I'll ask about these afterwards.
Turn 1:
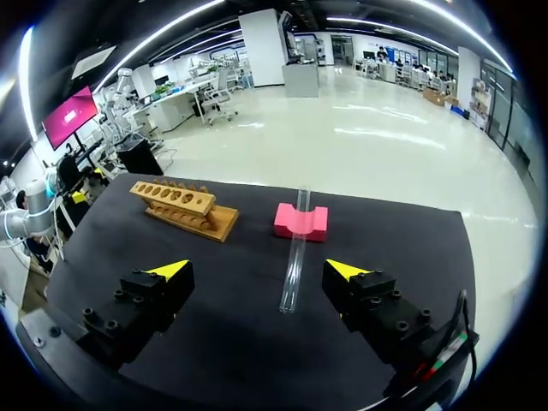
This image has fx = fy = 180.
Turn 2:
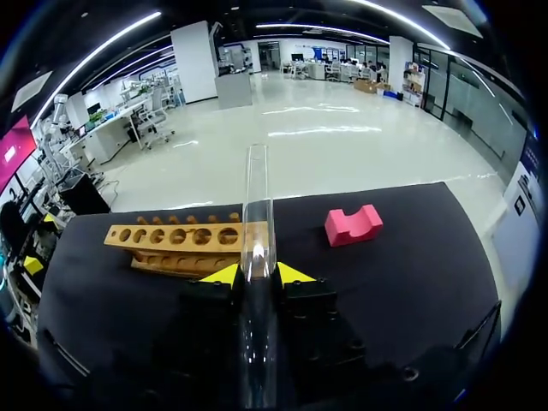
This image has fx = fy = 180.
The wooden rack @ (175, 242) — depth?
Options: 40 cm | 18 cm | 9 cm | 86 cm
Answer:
18 cm
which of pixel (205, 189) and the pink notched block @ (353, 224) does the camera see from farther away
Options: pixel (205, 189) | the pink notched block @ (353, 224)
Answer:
pixel (205, 189)
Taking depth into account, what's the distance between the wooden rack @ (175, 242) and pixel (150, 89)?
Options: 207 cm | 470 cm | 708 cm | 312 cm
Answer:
470 cm
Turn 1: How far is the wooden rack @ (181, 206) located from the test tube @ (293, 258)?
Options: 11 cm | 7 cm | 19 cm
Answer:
19 cm
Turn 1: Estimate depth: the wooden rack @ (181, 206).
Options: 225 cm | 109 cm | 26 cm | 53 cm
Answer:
26 cm
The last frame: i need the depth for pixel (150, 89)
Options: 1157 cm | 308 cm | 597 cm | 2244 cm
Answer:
308 cm
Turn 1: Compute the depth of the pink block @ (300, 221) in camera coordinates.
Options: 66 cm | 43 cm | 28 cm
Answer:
28 cm
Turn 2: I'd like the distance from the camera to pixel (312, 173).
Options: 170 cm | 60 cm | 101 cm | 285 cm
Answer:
170 cm
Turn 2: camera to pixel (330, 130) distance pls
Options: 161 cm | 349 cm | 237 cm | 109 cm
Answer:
237 cm
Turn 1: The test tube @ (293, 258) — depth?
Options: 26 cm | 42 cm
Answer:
26 cm
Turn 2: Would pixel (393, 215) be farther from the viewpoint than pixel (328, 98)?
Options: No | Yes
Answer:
No
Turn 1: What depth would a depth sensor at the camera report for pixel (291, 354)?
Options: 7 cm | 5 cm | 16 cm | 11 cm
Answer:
16 cm
